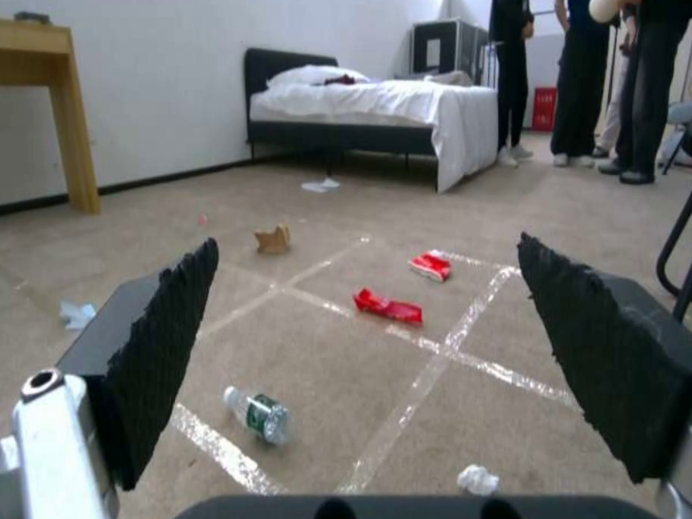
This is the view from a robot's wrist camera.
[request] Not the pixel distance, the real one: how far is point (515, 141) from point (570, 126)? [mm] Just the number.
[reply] 464
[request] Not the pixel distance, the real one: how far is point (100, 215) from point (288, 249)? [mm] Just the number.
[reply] 1309
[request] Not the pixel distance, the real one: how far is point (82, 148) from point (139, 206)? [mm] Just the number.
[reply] 392
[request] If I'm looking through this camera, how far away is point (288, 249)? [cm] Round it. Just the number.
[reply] 166
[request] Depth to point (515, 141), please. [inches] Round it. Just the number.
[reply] 141
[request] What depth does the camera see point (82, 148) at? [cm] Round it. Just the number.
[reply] 211
